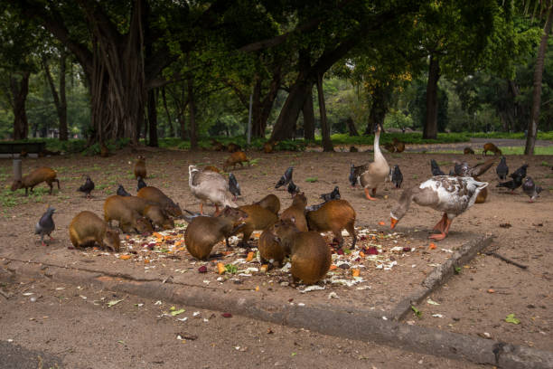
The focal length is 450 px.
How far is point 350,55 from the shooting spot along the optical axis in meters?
23.0

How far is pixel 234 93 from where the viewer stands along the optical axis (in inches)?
1559

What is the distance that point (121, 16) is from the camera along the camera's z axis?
82.4ft

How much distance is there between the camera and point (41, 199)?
32.5ft

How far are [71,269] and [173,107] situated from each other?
43.6m

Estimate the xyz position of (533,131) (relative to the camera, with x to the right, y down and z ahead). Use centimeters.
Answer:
(927, -191, 1622)

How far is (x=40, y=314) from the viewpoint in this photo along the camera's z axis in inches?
172

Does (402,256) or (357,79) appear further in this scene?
(357,79)

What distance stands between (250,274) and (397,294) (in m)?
1.60

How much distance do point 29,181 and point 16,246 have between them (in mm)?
4662

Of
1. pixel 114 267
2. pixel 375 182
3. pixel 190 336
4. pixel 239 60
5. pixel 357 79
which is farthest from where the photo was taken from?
pixel 357 79

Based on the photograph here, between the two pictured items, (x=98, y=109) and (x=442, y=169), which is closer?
(x=442, y=169)

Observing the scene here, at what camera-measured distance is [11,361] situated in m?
3.45

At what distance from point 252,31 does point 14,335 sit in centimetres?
1751

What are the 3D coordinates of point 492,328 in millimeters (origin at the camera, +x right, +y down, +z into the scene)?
(1846, 1235, 3854)

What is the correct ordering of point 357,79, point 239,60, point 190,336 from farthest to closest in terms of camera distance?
1. point 357,79
2. point 239,60
3. point 190,336

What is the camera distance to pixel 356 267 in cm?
523

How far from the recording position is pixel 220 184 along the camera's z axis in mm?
7520

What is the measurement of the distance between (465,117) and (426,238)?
7316cm

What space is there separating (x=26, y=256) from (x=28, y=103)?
5027cm

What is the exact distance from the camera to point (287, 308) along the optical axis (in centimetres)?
405

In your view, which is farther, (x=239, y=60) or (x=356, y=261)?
(x=239, y=60)

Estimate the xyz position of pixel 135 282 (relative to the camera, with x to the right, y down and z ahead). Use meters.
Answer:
(-1.54, 1.07, 4.89)
